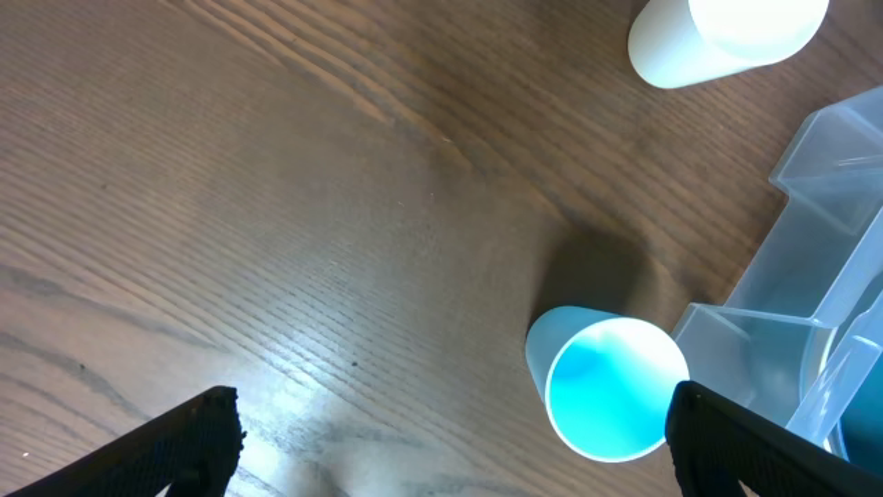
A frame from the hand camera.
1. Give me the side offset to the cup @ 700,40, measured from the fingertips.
Right: 129 mm
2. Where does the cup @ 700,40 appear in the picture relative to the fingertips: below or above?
Above
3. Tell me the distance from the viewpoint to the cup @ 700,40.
223 mm
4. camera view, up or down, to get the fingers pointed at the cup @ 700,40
Up
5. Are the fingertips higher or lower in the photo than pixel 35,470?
Higher
